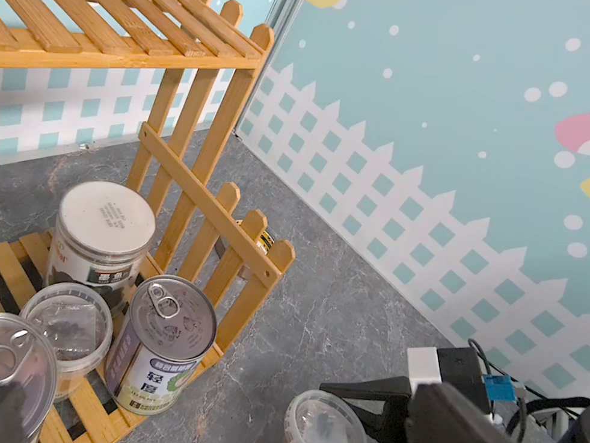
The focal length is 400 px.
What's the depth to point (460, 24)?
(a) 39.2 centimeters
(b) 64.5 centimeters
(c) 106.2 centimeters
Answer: b
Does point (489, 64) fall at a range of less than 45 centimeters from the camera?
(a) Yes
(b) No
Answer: b
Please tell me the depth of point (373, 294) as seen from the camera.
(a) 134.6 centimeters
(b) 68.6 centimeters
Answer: b
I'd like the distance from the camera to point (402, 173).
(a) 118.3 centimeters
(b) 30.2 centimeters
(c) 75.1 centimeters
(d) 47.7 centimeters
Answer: c
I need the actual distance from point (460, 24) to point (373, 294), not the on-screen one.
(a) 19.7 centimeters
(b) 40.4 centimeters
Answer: b
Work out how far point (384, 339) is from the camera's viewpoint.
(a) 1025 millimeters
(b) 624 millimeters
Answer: b
